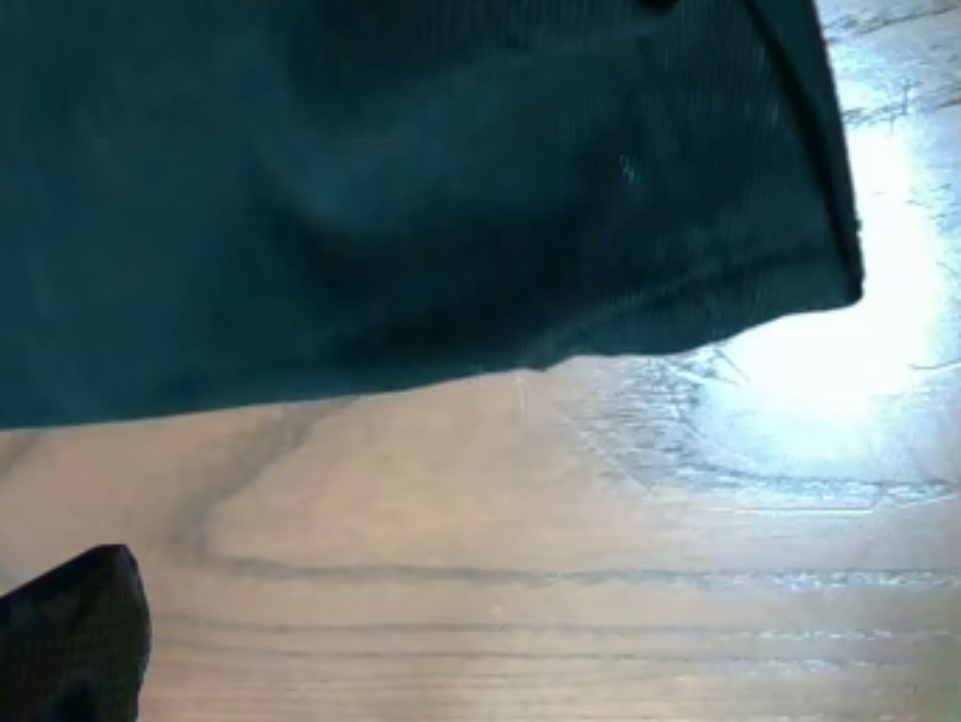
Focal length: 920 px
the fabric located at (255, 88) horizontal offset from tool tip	left by 51 millimetres
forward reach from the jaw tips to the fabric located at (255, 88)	65 millimetres
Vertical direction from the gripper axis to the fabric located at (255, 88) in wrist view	up
